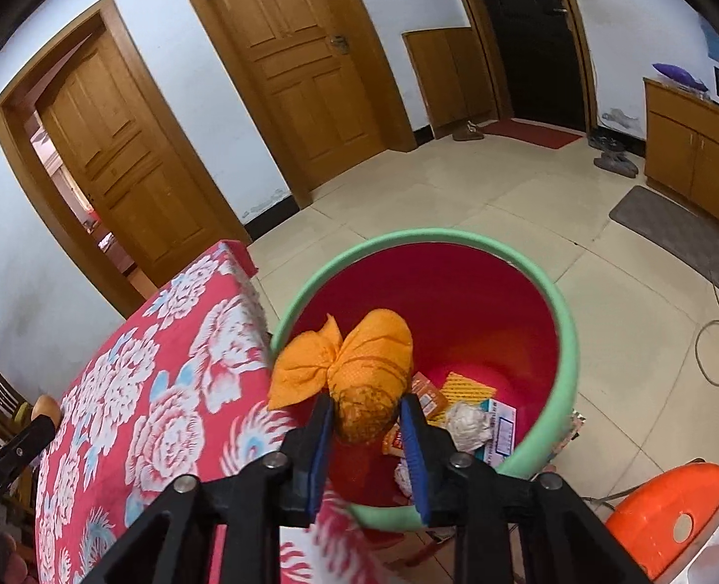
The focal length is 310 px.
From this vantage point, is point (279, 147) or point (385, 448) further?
point (279, 147)

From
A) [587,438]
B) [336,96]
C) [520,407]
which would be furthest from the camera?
[336,96]

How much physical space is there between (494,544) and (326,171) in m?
2.232

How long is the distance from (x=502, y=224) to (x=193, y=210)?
1769 millimetres

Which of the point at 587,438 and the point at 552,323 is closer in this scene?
the point at 552,323

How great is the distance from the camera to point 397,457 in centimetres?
35.2

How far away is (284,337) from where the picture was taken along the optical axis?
0.269 m

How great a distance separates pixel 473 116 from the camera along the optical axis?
2.094 meters

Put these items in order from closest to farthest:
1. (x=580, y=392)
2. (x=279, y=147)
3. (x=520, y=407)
(x=520, y=407) < (x=580, y=392) < (x=279, y=147)

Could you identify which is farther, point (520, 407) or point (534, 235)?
point (534, 235)

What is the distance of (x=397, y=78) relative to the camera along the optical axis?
1.717 meters

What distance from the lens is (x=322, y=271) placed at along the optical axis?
0.291 metres

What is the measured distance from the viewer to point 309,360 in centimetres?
13.5

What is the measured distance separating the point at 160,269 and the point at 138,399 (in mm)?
2102

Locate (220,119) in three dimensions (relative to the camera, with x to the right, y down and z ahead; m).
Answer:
(-0.757, -0.973, 1.358)

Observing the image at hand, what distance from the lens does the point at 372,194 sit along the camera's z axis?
1673 mm

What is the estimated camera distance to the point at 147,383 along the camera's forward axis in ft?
0.822

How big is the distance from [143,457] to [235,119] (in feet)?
5.660

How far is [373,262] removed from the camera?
0.972 feet

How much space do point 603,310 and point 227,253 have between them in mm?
935

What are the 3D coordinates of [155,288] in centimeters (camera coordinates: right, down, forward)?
(-158.2, -7.3, 199.4)

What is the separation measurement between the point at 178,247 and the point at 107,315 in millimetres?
683

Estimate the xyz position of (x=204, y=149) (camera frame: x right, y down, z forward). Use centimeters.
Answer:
(-84.8, -80.8, 139.9)
